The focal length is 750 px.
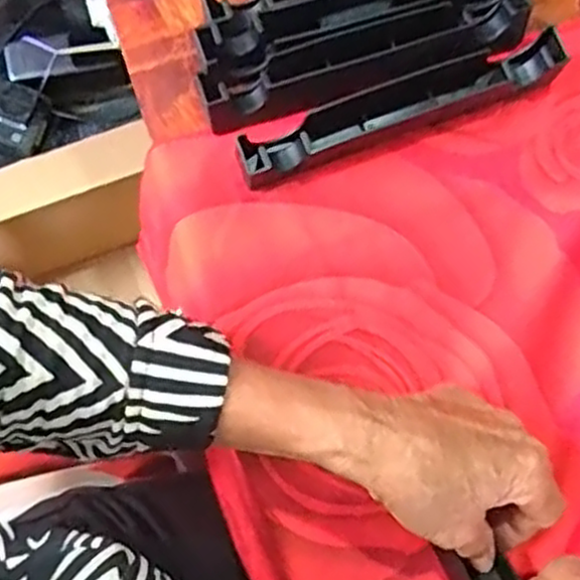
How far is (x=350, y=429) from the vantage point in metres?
0.311

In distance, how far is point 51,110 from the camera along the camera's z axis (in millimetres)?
898

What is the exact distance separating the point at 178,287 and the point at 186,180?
0.061 metres

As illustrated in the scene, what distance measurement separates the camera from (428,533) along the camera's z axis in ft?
1.065

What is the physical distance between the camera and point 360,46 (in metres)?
0.446

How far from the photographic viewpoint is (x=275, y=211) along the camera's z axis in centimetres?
43.7

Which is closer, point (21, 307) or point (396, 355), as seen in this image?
point (21, 307)

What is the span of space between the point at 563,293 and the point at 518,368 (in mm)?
49

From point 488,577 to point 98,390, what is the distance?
0.712ft

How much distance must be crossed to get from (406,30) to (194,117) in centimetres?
13.4

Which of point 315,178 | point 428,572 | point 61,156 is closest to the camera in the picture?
point 428,572

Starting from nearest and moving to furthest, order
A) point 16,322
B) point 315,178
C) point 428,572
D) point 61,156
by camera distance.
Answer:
point 16,322, point 428,572, point 315,178, point 61,156

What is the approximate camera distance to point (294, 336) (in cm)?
41.4

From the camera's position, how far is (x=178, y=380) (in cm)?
31.3

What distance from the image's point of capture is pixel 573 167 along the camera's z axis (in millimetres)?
448

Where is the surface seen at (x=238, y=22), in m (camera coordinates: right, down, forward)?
(-0.030, -0.156, 0.447)

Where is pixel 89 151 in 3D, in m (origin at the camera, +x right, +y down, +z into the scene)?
(-0.233, -0.160, 0.879)

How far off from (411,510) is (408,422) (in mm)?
37

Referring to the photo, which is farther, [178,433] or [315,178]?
[315,178]

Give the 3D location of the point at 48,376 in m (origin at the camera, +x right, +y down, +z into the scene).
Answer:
(-0.100, 0.036, 0.309)

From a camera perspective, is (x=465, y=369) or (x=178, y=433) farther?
(x=465, y=369)

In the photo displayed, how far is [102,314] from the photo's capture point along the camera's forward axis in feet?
1.057

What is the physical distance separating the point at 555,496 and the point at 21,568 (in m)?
0.294
